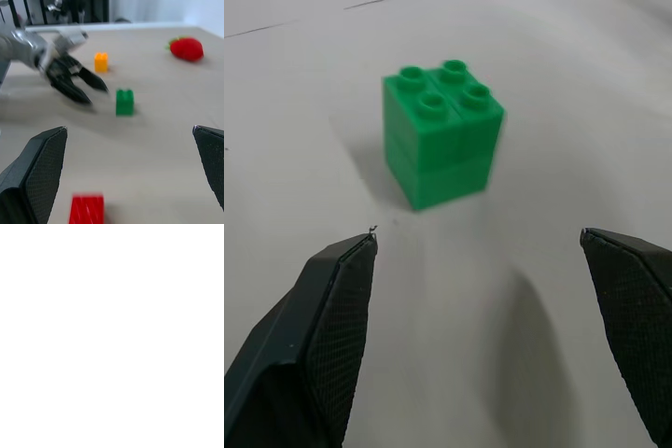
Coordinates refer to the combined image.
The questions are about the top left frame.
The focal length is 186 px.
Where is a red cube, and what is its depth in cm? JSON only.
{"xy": [86, 210], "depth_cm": 16.5}
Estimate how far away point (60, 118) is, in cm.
31.9
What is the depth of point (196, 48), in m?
0.51
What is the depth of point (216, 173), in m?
0.08
